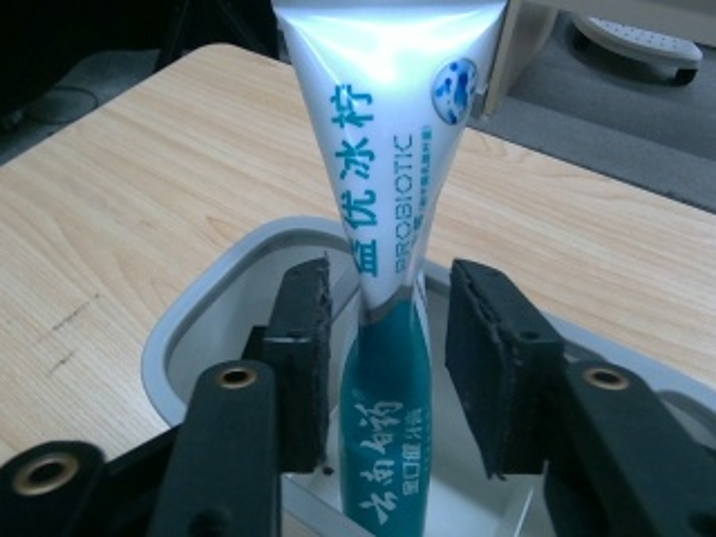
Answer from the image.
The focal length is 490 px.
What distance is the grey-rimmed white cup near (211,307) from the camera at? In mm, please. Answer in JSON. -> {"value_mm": 146}
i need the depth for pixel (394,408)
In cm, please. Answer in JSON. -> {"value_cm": 10.2}
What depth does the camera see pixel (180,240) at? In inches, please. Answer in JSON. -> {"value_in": 11.8}
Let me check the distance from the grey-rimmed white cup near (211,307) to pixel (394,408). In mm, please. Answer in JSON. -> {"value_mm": 70}
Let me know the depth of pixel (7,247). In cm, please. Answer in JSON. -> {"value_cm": 29.3}
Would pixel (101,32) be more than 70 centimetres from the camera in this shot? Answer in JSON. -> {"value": true}
